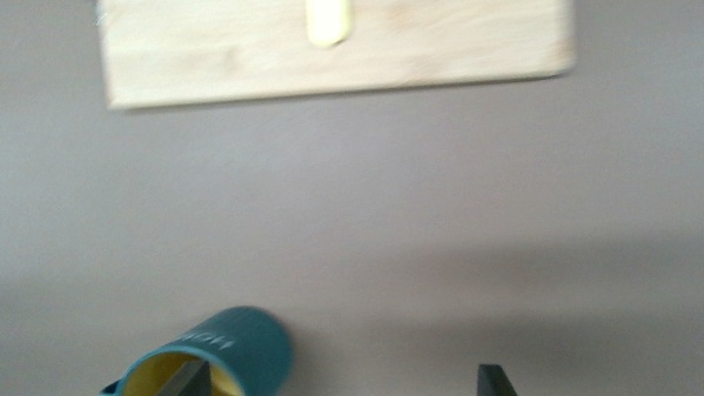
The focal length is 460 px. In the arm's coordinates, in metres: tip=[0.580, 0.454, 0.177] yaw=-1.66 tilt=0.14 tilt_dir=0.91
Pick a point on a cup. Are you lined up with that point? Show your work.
Cup: at (243, 342)
Spot straight below the gripper: (391, 279)
Offset right in the image ≈ -0.094 m
Offset up in the image ≈ -0.034 m
Image right, in the arm's axes = (cos(yaw), sin(yaw)) = (cos(-1.66), sin(-1.66)) = (-0.089, -0.996)
Image up, in the arm's axes = (-sin(yaw), cos(yaw)) = (0.996, -0.089)
Move = offset right × image right + offset up × image up = -0.094 × (-0.089, -0.996) + (-0.034) × (0.996, -0.089) = (-0.025, 0.097) m
Target = tip + move = (0.580, 0.454) + (-0.025, 0.097) = (0.555, 0.551) m
Distance to move = √((-0.025)² + 0.097²) = 0.100 m
Lined up (within 0.02 m)? 0.100 ≥ 0.02, so no
